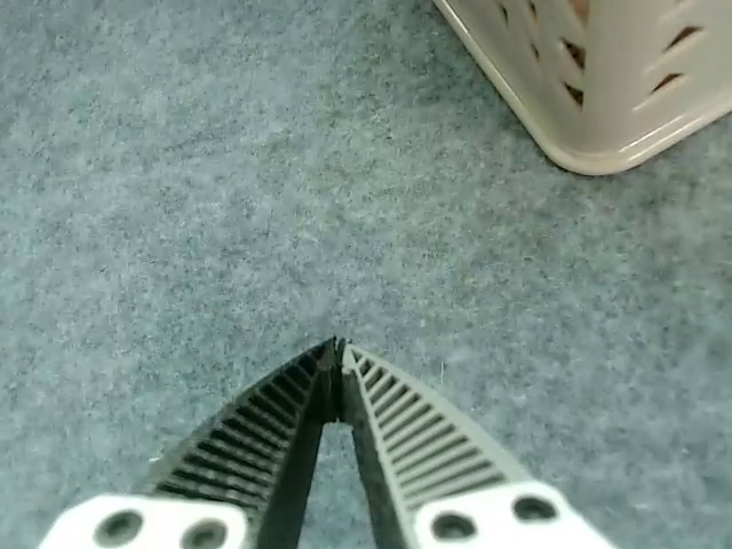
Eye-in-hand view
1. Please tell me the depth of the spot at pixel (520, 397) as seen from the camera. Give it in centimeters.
Around 14.2 centimeters
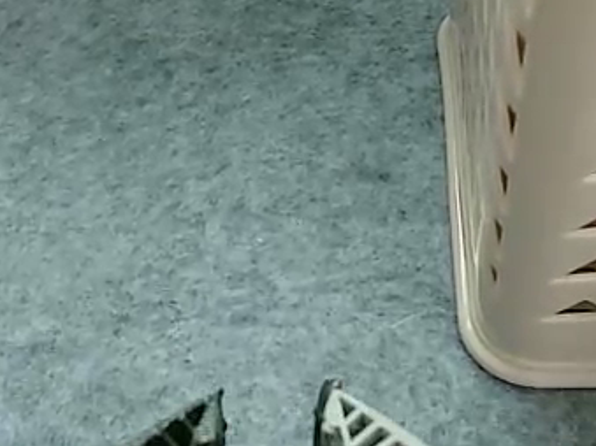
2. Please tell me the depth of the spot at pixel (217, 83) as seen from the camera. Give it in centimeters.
Around 27.5 centimeters
